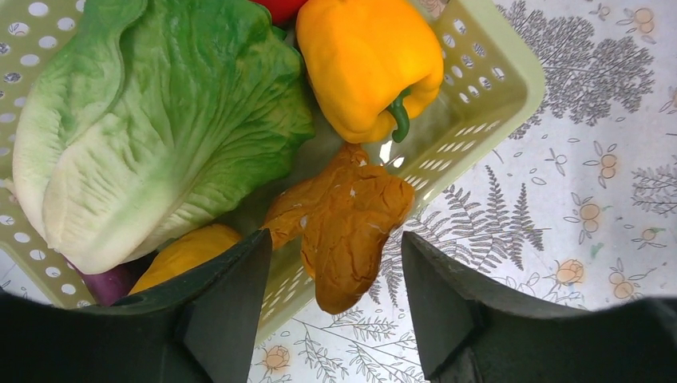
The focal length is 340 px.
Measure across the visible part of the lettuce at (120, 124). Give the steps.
Physical size: about 15.5 cm
Opposite edges: (13, 180), (284, 40)
Size in the image = sqrt((284 - 13)^2 + (180 - 40)^2) = 305 px
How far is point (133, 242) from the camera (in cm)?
17.0
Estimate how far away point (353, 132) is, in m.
0.191
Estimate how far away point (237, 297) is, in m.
0.102
